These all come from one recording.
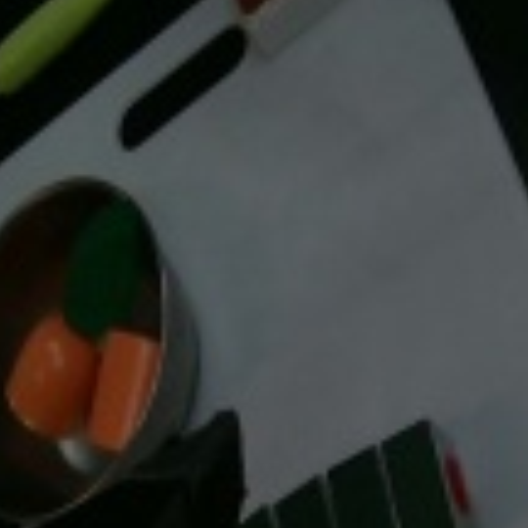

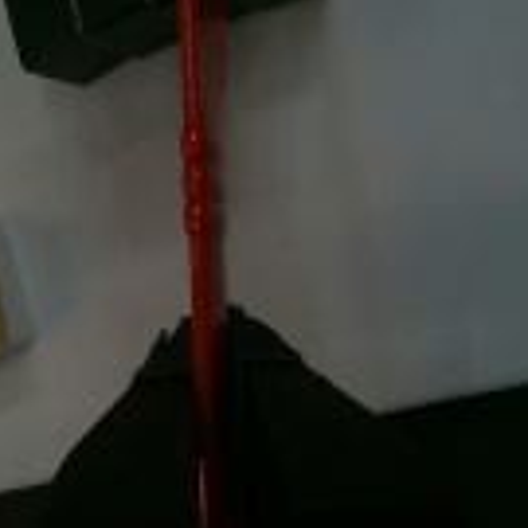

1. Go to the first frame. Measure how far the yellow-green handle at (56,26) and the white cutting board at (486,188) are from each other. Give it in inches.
Approx. 11.1 inches.
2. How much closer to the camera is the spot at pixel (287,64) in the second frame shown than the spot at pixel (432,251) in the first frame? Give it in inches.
6.1 inches.
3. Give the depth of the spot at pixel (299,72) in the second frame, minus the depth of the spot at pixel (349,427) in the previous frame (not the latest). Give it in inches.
-5.8 inches.
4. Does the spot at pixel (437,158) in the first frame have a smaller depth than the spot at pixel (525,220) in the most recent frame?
No.
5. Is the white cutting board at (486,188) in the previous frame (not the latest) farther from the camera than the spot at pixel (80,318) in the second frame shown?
Yes.
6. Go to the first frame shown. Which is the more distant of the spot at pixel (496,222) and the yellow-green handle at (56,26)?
The yellow-green handle at (56,26).
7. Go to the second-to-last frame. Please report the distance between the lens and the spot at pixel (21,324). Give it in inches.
Approx. 16.0 inches.
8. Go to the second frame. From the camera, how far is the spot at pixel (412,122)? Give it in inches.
Approx. 7.2 inches.
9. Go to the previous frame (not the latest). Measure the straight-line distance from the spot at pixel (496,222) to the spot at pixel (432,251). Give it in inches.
Approx. 1.2 inches.
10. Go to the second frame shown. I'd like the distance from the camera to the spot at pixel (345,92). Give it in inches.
Approx. 7.4 inches.
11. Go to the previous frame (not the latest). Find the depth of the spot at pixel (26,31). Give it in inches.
Approx. 19.5 inches.
